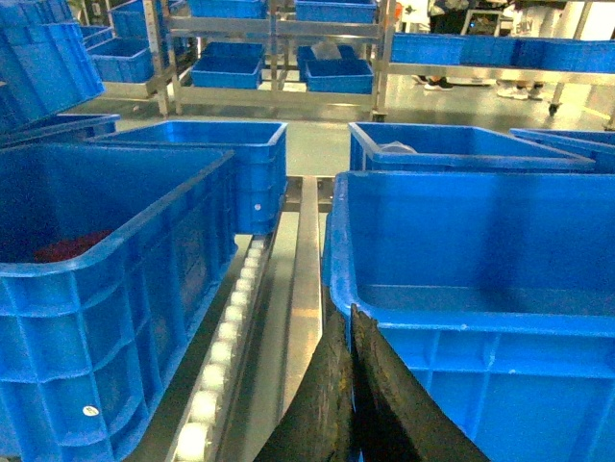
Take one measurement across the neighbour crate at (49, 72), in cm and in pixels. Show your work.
True span: about 18.8 cm
Endpoints: (46, 26), (52, 114)
Span in the image = sqrt((52 - 46)^2 + (114 - 26)^2) = 88 px
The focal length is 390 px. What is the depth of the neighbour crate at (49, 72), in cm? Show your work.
Depth = focal length * true span / span in the image = 390 * 18.8 / 88 = 83.3 cm
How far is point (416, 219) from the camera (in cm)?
49.6
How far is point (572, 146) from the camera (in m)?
0.792
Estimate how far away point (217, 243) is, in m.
0.552
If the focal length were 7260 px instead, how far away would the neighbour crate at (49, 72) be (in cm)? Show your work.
Depth = focal length * true span / span in the image = 7260 * 18.8 / 88 = 1551.0 cm
